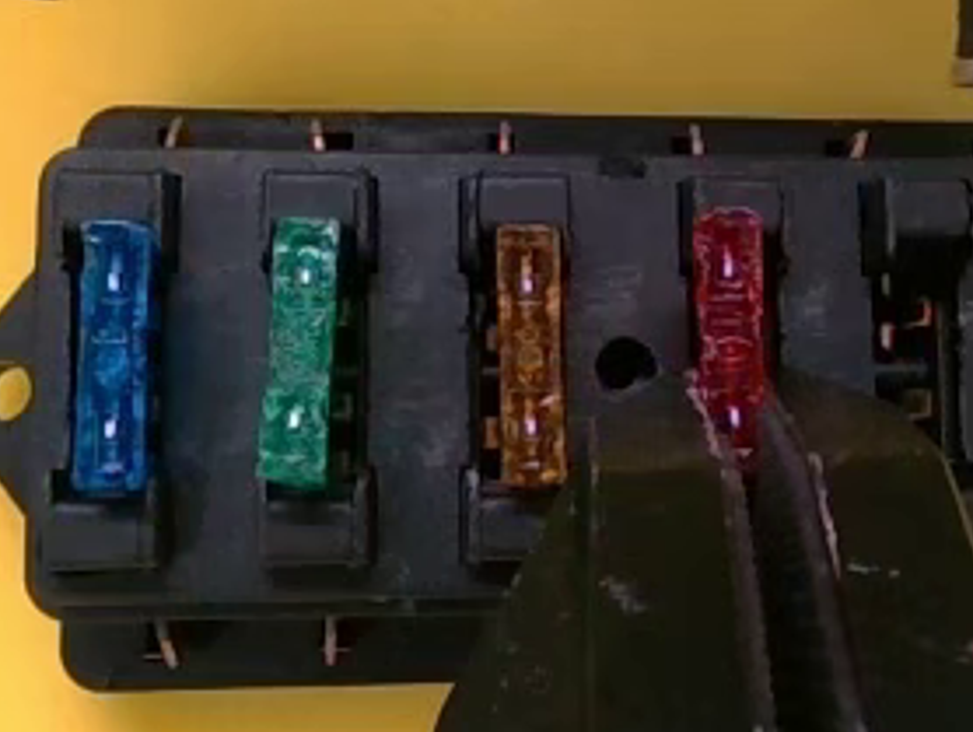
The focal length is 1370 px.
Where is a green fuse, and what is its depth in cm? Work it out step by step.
Location: (302, 267)
Edge pixels: (291, 488), (307, 219)
Apparent size = √((307 - 291)² + (488 - 219)²) = 269 px
Real size ≈ 2.0 cm
Distance = focal length × real size / apparent size = 1370 × 2.0 / 269 = 10.2 cm
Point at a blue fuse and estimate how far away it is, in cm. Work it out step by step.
Location: (113, 344)
Edge pixels: (110, 496), (118, 223)
Apparent size = √((118 - 110)² + (496 - 223)²) = 273 px
Real size ≈ 2.0 cm
Distance = focal length × real size / apparent size = 1370 × 2.0 / 273 = 10.0 cm
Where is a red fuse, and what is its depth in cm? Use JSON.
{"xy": [729, 232], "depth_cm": 10.6}
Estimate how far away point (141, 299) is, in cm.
10.1
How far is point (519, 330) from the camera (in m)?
0.106
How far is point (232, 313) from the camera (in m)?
0.106
